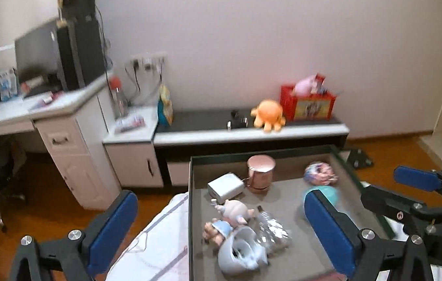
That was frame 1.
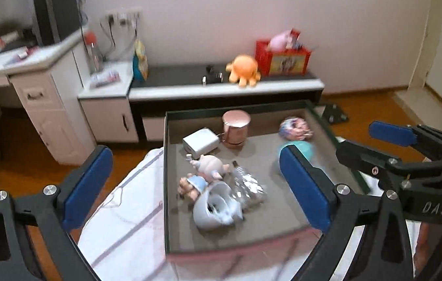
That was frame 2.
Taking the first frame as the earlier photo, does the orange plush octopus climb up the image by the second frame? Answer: yes
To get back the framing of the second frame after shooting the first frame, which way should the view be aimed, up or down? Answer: down
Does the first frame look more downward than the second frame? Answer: no
